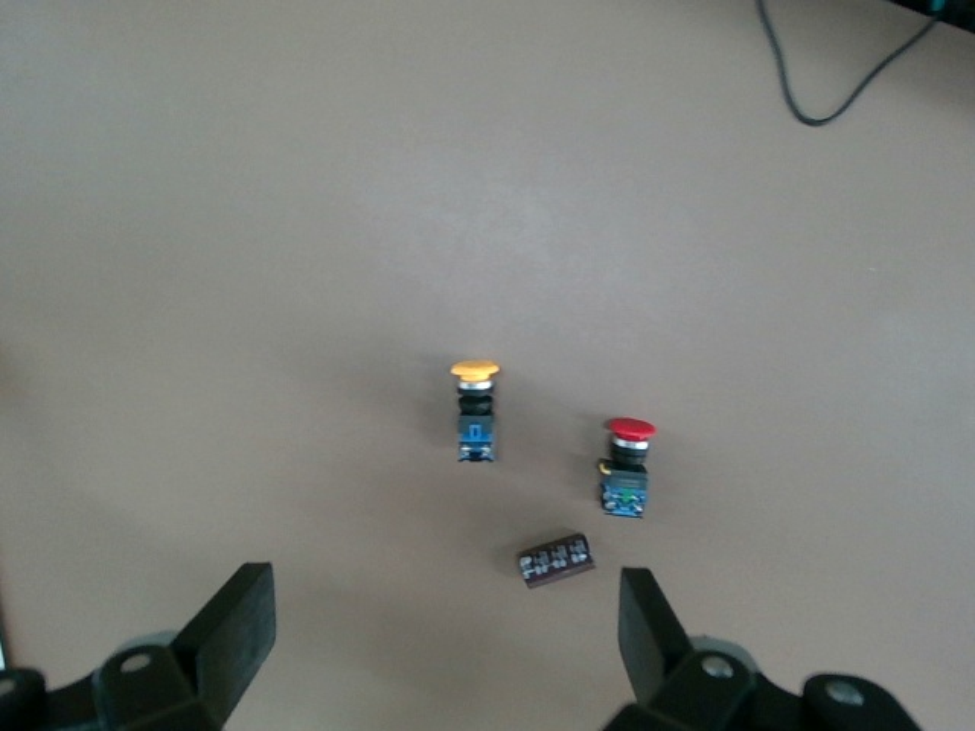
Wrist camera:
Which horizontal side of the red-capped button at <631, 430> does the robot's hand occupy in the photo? left
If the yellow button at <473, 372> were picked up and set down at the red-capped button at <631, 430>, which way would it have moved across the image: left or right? right
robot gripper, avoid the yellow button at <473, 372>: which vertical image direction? down
